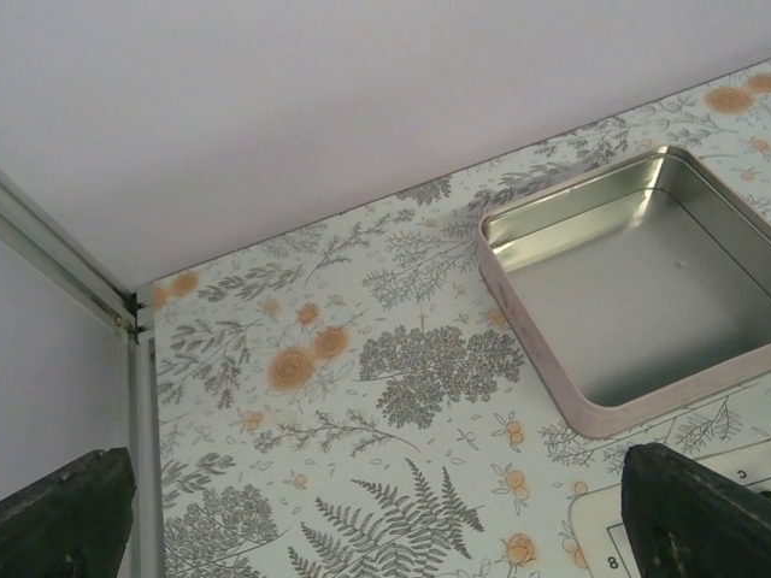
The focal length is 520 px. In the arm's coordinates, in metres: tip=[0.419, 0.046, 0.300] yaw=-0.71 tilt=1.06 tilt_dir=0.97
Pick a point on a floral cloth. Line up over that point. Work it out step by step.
Floral cloth: at (375, 454)
Where the gripper would land: below the image
Error right in the image ≈ -0.056 m
Error up in the image ≈ 0.097 m
Image right, in the arm's axes = (cos(yaw), sin(yaw)) = (cos(-0.71), sin(-0.71)) = (0.758, -0.652)
Image up, in the arm's axes = (-sin(yaw), cos(yaw)) = (0.652, 0.758)
Move = error right * image right + error up * image up = -0.056 * (0.758, -0.652) + 0.097 * (0.652, 0.758) = (0.021, 0.110) m
Target = tip + move = (0.419, 0.046) + (0.021, 0.110) = (0.440, 0.156) m
Length of the move = sqrt(0.021^2 + 0.110^2) = 0.112 m
Lined up to begin with (within 0.02 m)? 0.112 >= 0.02, so no
